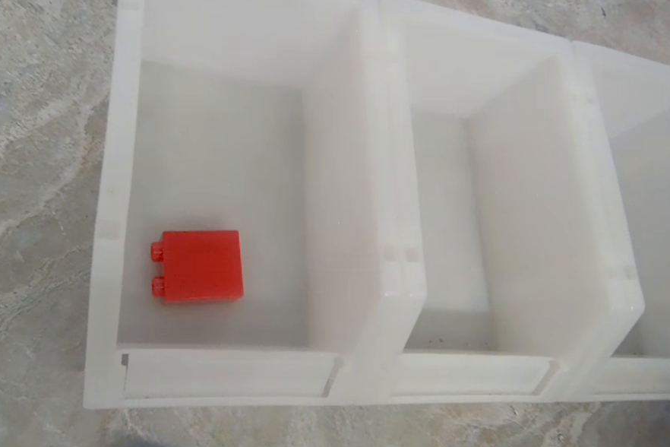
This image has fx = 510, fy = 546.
Would a gripper starting at the left edge of the image have more or less risk of hitting the red lego seen at 197,255 than one at the right edge?
A) more
B) less
-> A
If this photo were printed as a transparency, would the red lego seen at 197,255 appear on the right or left when viewed face-down?
A) right
B) left
-> A
